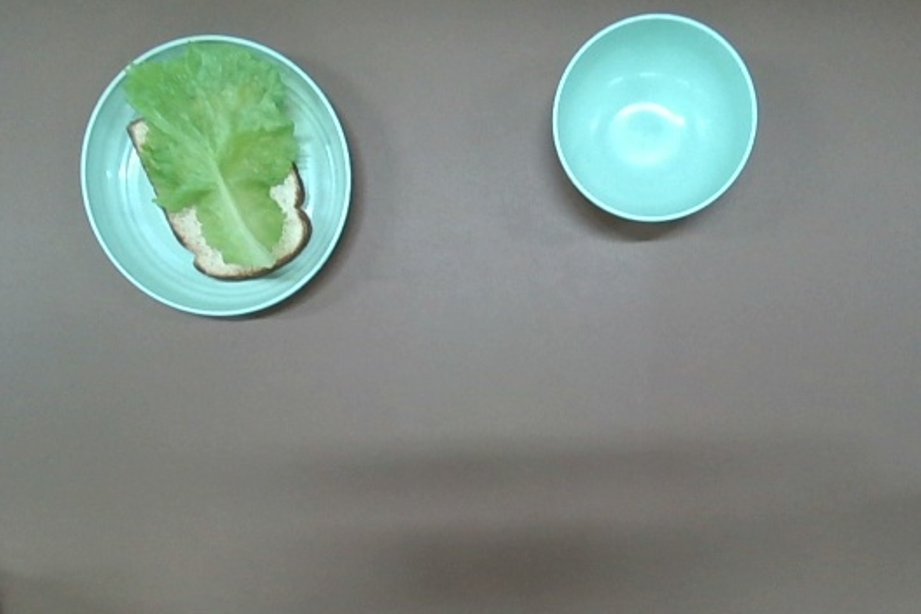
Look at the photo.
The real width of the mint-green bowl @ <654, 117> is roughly 13.6 cm.
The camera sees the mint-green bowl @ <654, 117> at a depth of 48.4 cm.
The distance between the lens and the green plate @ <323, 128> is 49.3 cm.
